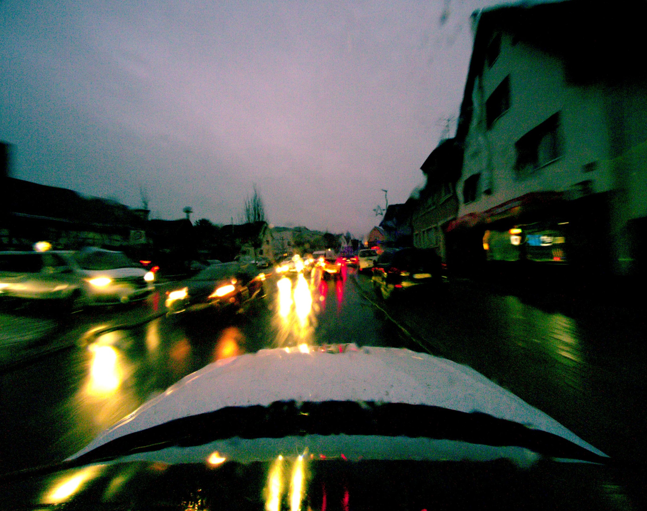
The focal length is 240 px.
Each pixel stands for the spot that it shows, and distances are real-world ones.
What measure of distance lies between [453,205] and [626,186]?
30.7 ft

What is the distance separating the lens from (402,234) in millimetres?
30830

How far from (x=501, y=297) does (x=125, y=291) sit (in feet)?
37.8

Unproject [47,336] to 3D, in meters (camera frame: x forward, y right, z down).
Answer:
(5.28, -6.11, 1.77)

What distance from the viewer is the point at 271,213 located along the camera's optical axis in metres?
22.9

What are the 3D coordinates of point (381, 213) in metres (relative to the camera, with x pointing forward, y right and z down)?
(26.36, 5.80, -4.32)

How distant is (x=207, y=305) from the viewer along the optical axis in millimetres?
6341

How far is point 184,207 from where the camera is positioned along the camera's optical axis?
665 inches

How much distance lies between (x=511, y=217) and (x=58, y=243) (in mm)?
30679

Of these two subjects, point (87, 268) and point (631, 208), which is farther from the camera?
point (87, 268)

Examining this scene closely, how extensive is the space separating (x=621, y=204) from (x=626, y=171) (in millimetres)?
802

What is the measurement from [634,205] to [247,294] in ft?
32.6

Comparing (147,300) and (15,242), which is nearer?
(147,300)

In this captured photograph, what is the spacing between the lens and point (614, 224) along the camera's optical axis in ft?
18.5

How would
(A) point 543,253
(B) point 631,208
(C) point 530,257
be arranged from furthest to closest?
(C) point 530,257 → (A) point 543,253 → (B) point 631,208

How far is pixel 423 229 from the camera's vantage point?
21.9 m

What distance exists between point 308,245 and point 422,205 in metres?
59.3

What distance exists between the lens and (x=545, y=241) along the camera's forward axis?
303 inches

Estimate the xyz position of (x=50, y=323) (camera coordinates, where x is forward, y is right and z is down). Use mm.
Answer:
(6386, -7327, 1820)

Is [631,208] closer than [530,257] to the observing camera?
Yes

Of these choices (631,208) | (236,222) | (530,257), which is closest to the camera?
(631,208)

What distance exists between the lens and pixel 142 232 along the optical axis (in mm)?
16236

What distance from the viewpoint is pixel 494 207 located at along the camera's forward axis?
28.2 feet
